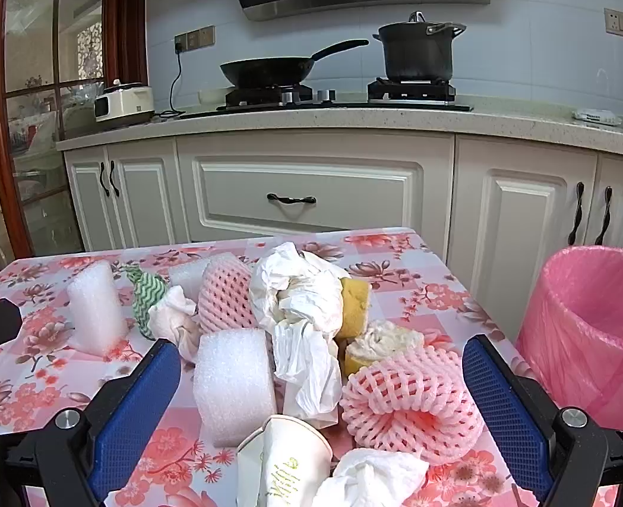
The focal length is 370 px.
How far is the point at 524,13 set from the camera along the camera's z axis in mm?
855

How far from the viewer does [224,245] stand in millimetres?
594

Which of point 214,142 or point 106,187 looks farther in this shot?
point 106,187

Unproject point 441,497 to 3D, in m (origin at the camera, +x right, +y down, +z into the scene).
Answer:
(0.082, 0.158, 0.188)

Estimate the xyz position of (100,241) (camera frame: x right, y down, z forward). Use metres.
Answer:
(-0.894, -0.044, 1.364)

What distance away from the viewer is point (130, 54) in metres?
1.551

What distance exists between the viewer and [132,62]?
157.0 cm

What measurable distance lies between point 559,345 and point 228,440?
272mm

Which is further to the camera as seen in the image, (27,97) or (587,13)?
(27,97)

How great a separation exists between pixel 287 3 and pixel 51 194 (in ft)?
4.470

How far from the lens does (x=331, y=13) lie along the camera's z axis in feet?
3.743

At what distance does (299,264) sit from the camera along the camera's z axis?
0.945ft

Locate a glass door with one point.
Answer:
[36, 119]

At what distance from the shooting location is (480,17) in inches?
36.65

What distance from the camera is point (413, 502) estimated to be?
0.188 metres

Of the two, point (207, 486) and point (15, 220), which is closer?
point (207, 486)

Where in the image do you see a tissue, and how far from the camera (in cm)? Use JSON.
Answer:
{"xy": [369, 493], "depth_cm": 16.7}

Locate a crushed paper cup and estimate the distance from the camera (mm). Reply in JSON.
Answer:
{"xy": [282, 493], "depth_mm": 162}

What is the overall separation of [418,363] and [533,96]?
3.785 ft

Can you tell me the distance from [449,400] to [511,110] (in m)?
1.140

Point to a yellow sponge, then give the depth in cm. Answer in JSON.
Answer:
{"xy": [357, 303], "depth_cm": 30.4}
